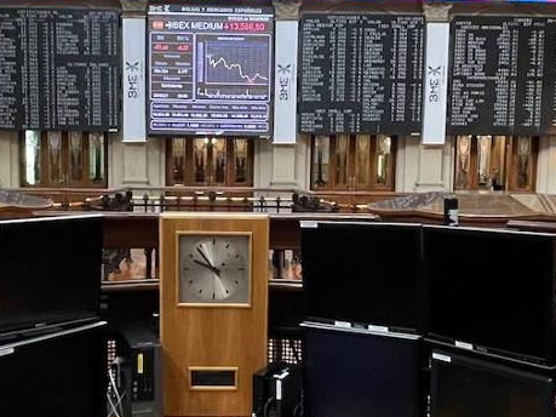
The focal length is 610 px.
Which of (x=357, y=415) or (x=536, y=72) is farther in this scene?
(x=536, y=72)

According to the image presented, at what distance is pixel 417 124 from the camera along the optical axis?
34.5 feet

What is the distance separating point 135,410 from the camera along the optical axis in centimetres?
211

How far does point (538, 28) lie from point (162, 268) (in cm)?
1021

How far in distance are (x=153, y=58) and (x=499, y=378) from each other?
354 inches

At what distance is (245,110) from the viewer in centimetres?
1015

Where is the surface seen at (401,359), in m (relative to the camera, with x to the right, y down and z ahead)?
(0.41, 0.51, 2.12)

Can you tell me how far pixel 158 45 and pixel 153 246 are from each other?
702 cm

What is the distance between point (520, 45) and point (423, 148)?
2.33 m

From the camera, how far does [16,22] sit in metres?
9.74

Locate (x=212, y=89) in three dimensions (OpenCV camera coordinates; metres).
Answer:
(-1.12, -1.97, 10.05)

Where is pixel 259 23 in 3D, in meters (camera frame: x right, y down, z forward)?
(-0.34, -3.03, 10.04)

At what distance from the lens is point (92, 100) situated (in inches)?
392

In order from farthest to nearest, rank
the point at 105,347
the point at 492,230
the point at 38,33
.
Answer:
the point at 38,33 → the point at 105,347 → the point at 492,230

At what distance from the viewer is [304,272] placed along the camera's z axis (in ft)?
7.28

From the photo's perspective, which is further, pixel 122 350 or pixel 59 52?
pixel 59 52

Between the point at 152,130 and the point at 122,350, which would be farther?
the point at 152,130

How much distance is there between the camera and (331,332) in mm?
2201

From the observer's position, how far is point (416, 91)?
34.4 feet

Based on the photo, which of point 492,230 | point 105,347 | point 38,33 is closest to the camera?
point 492,230

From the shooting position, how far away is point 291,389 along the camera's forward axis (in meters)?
2.27

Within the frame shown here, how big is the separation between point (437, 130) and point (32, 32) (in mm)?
6944

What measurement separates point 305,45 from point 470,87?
2882 mm
